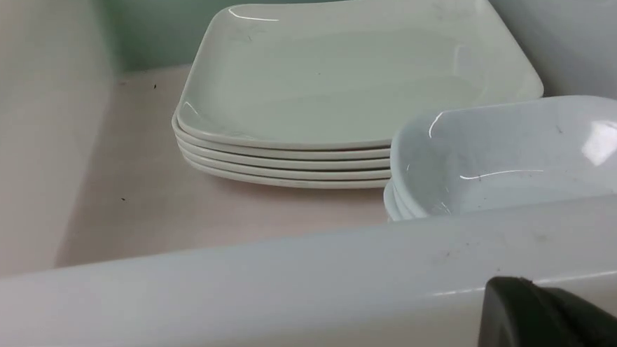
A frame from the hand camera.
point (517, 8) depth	492 mm
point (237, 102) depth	469 mm
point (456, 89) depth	455 mm
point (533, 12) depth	469 mm
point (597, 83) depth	393 mm
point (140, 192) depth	440 mm
